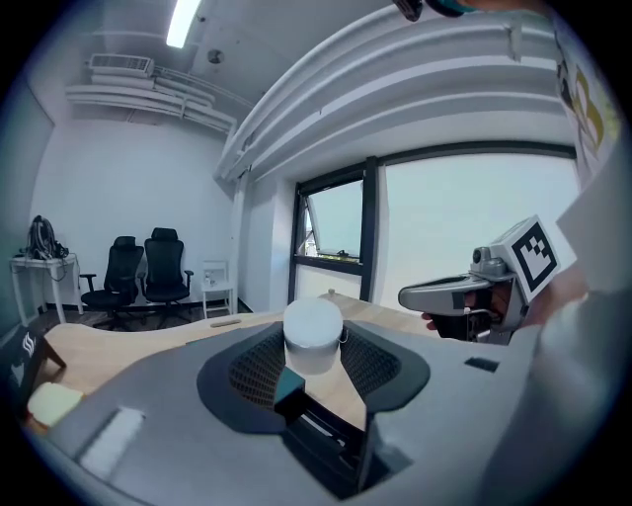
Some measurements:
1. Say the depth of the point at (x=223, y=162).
154 cm
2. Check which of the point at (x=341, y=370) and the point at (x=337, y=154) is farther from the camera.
the point at (x=337, y=154)
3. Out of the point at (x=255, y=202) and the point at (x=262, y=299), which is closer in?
the point at (x=262, y=299)
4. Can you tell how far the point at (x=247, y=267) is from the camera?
209 cm
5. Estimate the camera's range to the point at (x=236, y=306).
195 cm
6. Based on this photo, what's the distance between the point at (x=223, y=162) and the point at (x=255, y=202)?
68 cm
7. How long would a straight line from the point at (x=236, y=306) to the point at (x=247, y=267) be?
60 cm
